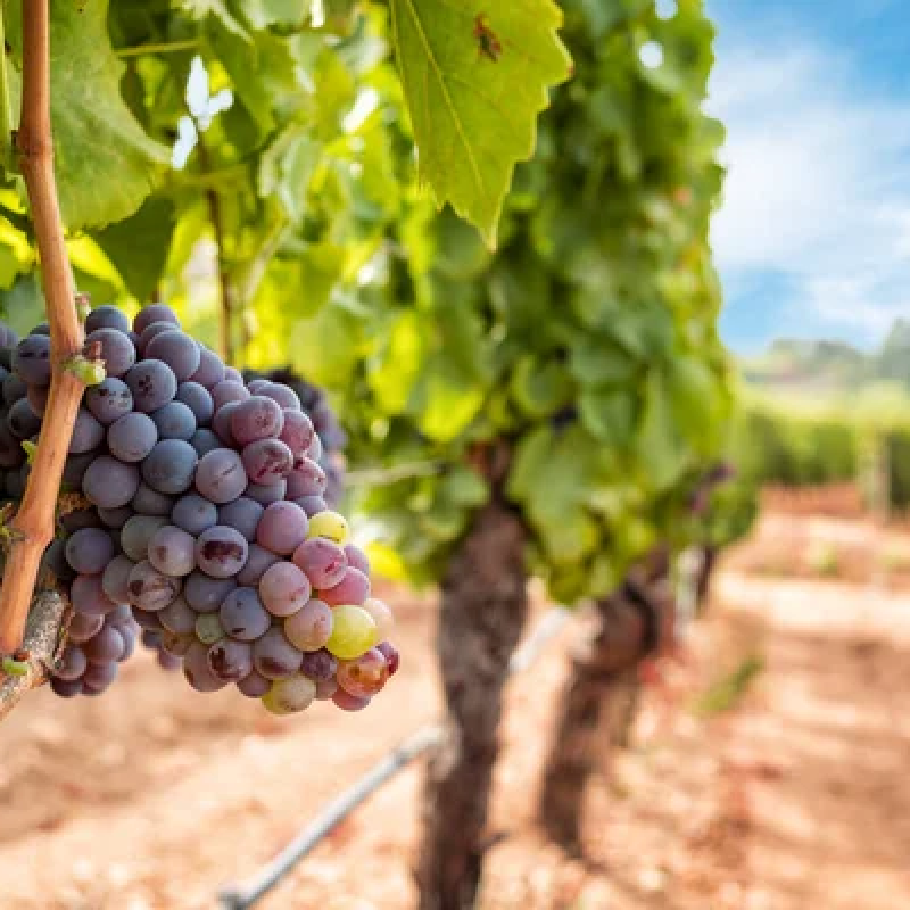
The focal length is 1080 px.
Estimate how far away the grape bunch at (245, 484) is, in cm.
73.4
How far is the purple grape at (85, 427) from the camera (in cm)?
72.8
